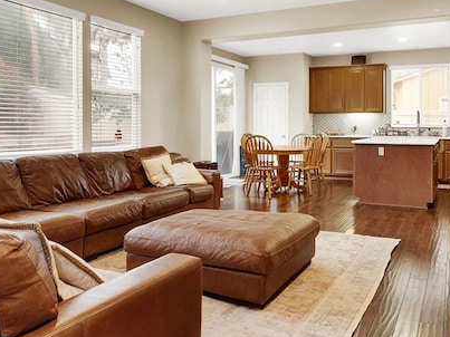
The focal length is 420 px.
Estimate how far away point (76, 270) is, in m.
1.404
